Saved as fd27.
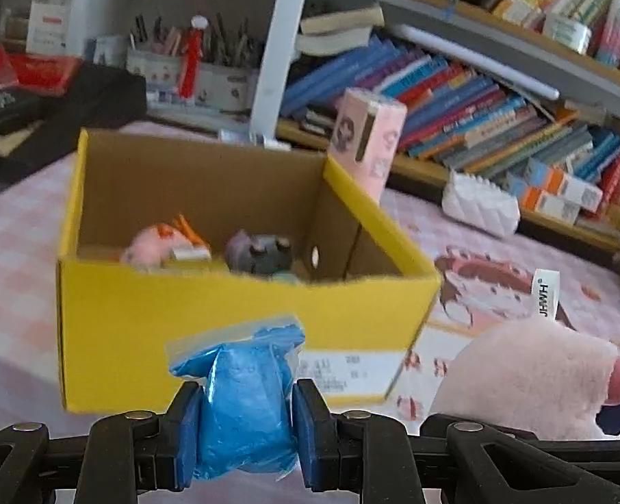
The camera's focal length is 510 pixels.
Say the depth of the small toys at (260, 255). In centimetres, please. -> 44.9
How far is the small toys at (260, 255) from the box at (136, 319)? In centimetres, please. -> 19.5
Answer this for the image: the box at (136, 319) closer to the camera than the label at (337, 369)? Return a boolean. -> true
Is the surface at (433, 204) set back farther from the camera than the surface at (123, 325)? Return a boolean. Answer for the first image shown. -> true
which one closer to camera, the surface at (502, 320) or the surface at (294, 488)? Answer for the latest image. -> surface at (294, 488)
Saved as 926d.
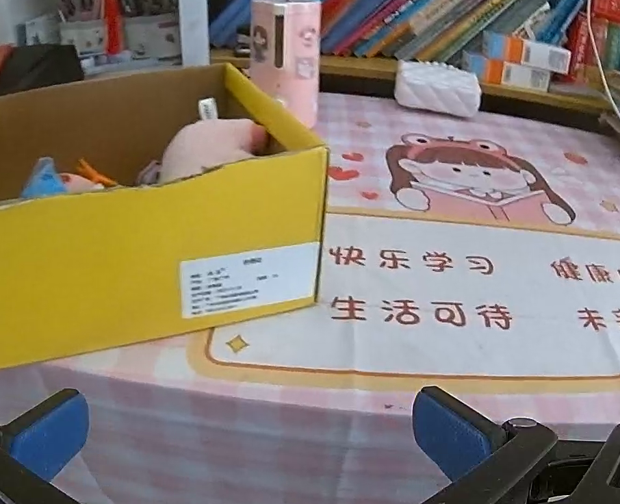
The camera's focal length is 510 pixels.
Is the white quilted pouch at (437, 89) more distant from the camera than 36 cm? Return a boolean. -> true
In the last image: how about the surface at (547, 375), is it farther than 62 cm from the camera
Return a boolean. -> false
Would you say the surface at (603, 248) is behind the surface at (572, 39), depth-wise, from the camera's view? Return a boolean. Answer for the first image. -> true
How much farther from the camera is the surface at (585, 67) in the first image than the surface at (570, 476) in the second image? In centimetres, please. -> 65.5
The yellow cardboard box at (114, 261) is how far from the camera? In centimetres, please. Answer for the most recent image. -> 26.5
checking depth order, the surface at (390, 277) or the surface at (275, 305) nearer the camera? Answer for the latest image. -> surface at (275, 305)
